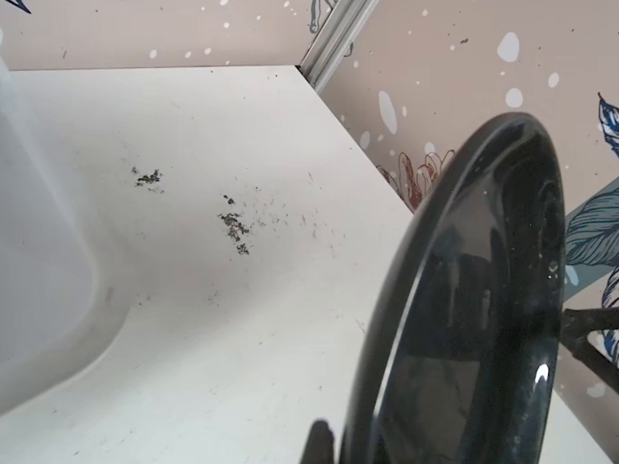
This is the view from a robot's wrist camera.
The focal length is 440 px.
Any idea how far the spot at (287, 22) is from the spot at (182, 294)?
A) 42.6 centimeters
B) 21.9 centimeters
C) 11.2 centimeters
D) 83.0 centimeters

A)

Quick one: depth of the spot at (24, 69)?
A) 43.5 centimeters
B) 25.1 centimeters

A)

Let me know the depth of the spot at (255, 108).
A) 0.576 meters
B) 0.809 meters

A)

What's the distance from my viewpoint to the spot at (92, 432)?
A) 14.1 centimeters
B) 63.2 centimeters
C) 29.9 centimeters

C)

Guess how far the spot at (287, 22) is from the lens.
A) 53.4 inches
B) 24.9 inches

B)

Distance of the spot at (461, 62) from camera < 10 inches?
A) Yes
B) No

B)

